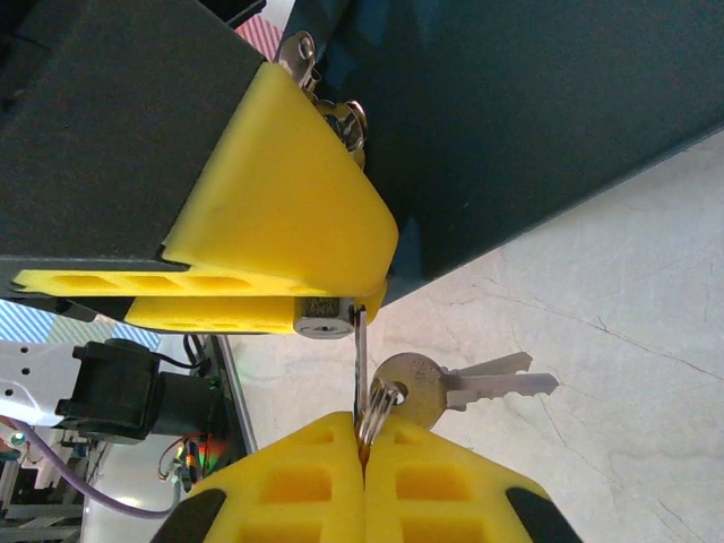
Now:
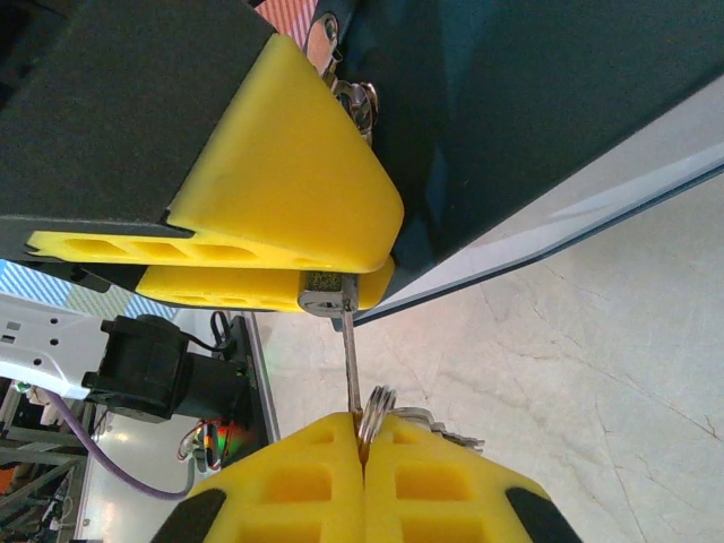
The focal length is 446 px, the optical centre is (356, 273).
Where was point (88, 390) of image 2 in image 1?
[61, 418]
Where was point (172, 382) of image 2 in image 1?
[148, 406]
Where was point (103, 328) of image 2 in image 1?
[75, 355]
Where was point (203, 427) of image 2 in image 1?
[184, 446]
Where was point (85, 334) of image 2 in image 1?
[57, 361]
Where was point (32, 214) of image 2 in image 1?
moved
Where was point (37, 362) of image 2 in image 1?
[9, 393]
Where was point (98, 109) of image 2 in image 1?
moved
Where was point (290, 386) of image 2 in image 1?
[265, 396]
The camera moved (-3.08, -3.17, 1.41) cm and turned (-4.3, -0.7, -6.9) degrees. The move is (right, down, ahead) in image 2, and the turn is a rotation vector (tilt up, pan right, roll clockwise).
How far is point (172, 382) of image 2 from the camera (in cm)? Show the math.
Match in image 1: (148, 406)
Lens distortion: small
Without the rotation = (148, 406) rotated by (4.3, 0.7, 6.9) degrees = (146, 345)
Shift in y = 345 - 382 = -37 px
Pixels from centre = 345 - 273 = 72 px
Depth = (focal length × move down - pixels from centre × move ahead) / shift = (446 × (-3.17) - 72 × 1.41) / (-37) = (-1413.82 - 101.52) / (-37) = -1515.34 / (-37) = 41.0 cm
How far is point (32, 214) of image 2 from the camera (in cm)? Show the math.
Match in image 1: it moved, so can't triangulate
Depth ≈ 6.0 cm
